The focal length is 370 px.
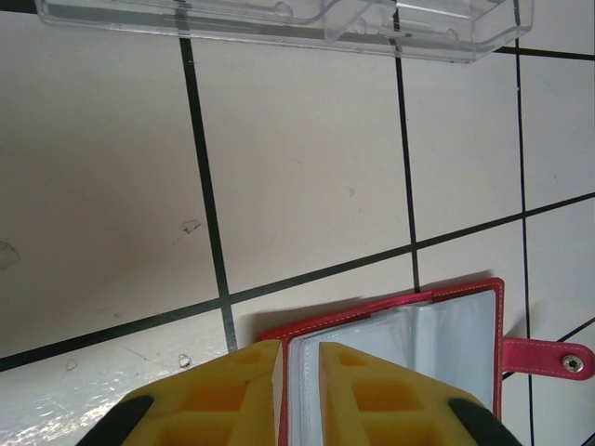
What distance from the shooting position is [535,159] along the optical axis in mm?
235

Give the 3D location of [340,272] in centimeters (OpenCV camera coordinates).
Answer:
(2.0, 2.1, 16.3)

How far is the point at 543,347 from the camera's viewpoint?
22.0cm

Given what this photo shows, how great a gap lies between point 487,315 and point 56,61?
0.23 meters

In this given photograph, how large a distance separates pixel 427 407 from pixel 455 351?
0.496 feet

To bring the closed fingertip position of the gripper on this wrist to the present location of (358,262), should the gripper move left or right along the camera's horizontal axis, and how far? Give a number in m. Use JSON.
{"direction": "right", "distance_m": 0.027}

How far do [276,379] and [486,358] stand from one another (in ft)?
0.58

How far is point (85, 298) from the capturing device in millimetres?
115

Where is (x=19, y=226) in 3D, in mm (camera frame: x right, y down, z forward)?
(-80, 0, 105)

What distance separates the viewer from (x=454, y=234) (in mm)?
200

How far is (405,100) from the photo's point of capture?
0.18 metres

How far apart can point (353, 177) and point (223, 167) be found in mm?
60

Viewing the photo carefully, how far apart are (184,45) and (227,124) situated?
2.9cm

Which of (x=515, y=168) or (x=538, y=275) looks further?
(x=538, y=275)

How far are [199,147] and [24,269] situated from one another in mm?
65

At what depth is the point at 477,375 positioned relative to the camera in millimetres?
204

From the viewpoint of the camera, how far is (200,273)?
0.13 meters

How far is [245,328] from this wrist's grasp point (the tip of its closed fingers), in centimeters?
5.3

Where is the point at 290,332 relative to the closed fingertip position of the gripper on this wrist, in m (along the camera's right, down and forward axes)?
(-0.003, 0.008, 0.052)

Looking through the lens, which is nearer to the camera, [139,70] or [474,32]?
[139,70]

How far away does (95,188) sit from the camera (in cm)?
11.4

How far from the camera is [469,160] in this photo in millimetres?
203

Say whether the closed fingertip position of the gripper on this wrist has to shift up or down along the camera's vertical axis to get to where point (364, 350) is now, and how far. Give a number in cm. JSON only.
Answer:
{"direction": "down", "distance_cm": 2.2}

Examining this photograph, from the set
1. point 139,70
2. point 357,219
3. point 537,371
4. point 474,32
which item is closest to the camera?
point 139,70

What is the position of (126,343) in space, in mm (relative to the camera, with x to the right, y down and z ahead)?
(-56, 39, 122)

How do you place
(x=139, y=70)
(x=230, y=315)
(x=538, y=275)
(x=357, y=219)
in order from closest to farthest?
(x=139, y=70) < (x=230, y=315) < (x=357, y=219) < (x=538, y=275)

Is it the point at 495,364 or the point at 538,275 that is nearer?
the point at 495,364
